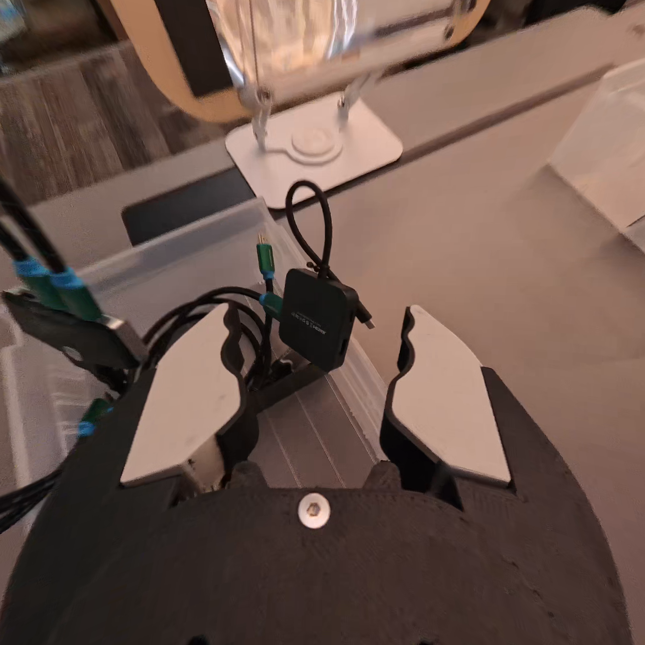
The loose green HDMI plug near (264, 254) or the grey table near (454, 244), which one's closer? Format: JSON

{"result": "loose green HDMI plug"}

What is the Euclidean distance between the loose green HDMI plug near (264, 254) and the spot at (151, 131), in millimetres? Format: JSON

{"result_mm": 1794}

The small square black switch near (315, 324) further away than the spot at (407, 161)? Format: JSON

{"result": false}

